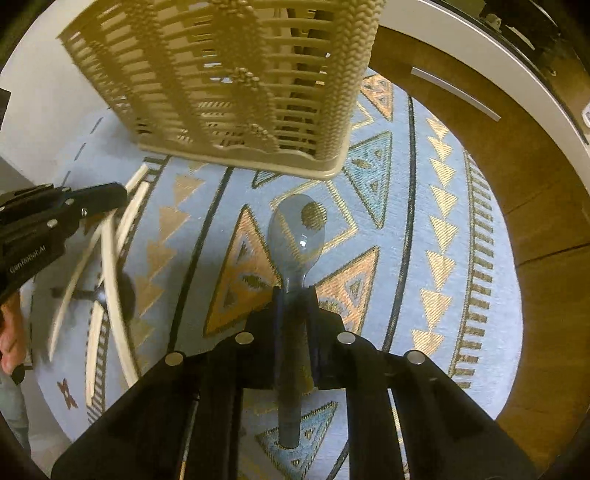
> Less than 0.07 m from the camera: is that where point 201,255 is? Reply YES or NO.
NO
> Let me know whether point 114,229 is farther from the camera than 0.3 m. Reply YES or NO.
NO
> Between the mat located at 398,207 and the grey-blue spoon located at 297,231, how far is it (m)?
0.074 m
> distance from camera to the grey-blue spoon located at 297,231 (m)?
0.143 m
